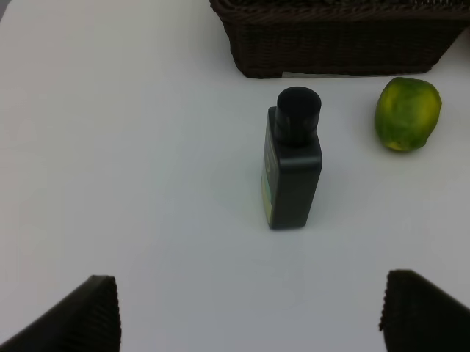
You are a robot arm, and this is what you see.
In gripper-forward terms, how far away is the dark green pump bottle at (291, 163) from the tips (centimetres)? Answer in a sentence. The forward distance from the fingertips along the approach axis to the dark green pump bottle at (291, 163) is 20.9 cm.
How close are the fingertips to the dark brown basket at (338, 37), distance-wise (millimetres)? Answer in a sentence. The dark brown basket at (338, 37) is located 407 mm from the end effector's fingertips.
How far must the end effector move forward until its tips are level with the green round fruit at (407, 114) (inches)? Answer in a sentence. The forward offset of the green round fruit at (407, 114) from the gripper's fingertips along the gripper's pointing direction is 12.6 in.
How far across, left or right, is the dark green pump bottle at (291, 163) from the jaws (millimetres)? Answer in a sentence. Relative to the jaws, the side-to-side position of the dark green pump bottle at (291, 163) is 38 mm to the right.
